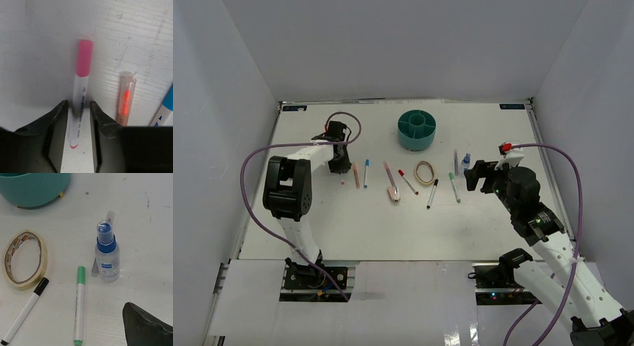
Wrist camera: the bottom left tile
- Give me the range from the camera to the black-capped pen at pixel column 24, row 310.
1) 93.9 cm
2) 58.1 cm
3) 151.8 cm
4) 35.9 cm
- 4) 35.9 cm
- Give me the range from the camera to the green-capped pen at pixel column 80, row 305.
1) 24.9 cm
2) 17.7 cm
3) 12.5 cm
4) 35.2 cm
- 4) 35.2 cm
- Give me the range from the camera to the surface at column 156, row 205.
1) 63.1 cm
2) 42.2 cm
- 2) 42.2 cm
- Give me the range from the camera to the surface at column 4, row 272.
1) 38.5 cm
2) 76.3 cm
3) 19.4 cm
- 1) 38.5 cm
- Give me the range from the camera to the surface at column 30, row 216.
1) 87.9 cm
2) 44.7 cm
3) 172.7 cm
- 2) 44.7 cm
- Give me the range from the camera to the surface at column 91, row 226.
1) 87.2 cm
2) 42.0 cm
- 2) 42.0 cm
